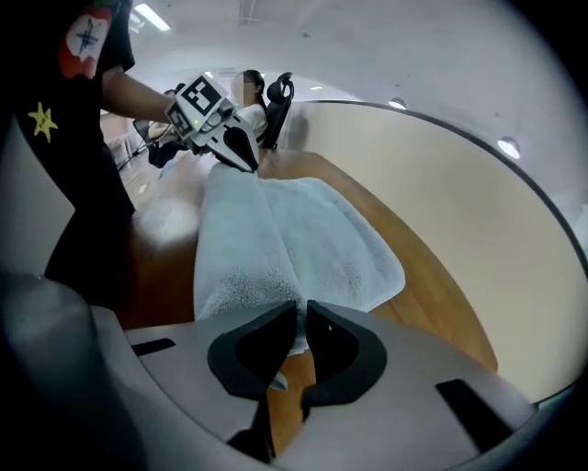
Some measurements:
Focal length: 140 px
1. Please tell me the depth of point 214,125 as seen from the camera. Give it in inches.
6.9 in
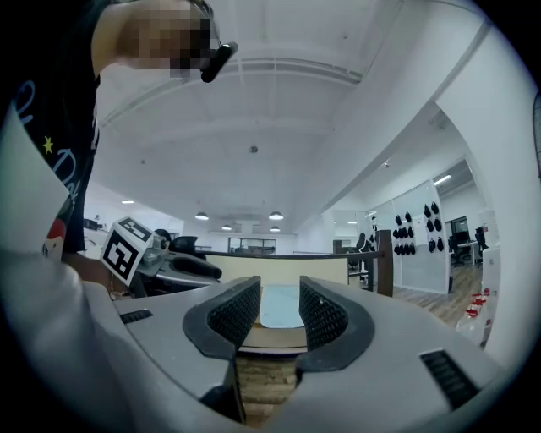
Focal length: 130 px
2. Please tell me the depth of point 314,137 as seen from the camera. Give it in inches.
105.2 in
